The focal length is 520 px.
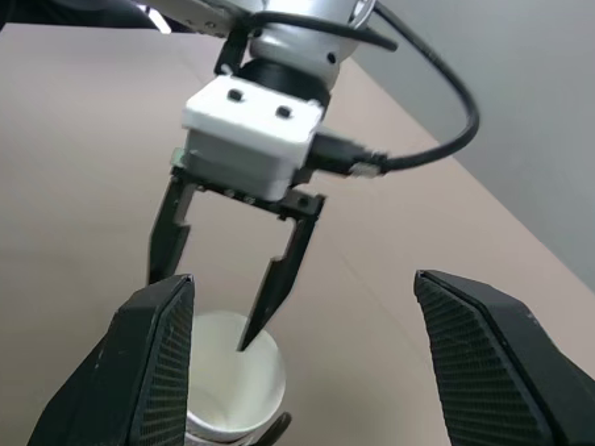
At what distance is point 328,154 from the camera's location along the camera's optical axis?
0.24 metres

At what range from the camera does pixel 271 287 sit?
0.917 feet

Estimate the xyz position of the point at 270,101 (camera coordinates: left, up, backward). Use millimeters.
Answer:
(10, 46, -199)

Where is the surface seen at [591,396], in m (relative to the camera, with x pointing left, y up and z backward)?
(-0.036, -0.021, -0.067)

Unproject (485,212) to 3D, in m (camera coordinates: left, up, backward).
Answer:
(-0.283, 0.016, -0.815)

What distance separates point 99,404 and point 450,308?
58 millimetres

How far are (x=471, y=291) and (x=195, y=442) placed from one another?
228 mm

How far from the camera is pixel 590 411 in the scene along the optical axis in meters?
0.07

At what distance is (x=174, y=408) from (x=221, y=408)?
0.23 meters

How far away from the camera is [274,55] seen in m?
0.24

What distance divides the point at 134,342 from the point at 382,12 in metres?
0.24

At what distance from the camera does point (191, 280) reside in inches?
3.91

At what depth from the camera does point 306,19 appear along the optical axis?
22.9 cm

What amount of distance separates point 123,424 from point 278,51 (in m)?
0.20

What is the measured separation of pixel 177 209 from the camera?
0.26 metres

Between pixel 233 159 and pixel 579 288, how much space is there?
2.412ft

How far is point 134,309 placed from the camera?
7.9cm

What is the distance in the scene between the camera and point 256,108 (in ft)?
0.63
